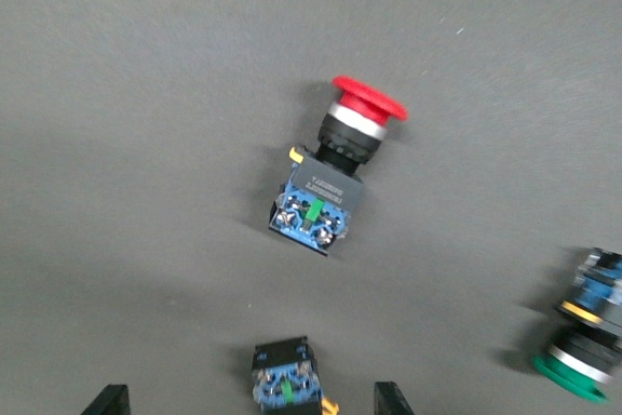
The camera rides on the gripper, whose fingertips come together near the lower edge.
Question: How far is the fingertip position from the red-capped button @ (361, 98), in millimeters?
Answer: The fingertips are 138 mm from the red-capped button @ (361, 98).

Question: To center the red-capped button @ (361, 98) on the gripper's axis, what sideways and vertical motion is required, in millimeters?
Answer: The alignment correction needed for the red-capped button @ (361, 98) in the gripper frame is 46 mm right and 127 mm up.

